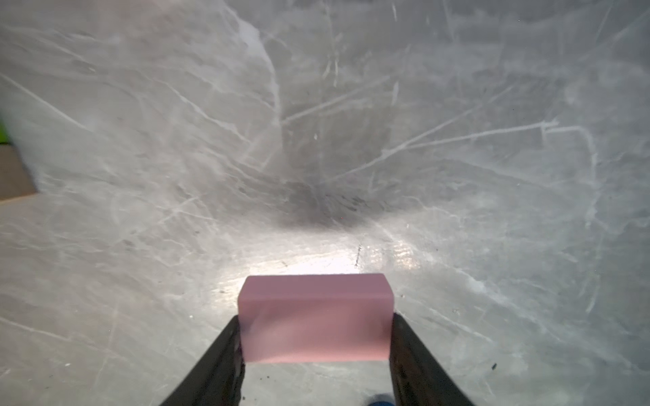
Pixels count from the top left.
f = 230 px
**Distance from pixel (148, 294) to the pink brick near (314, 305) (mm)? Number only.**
137

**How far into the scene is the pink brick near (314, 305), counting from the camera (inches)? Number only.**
3.4

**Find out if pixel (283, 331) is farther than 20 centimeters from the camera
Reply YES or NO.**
NO

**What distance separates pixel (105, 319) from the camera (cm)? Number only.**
16.2

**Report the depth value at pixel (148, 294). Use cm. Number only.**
15.7

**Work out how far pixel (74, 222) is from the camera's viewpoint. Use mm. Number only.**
146

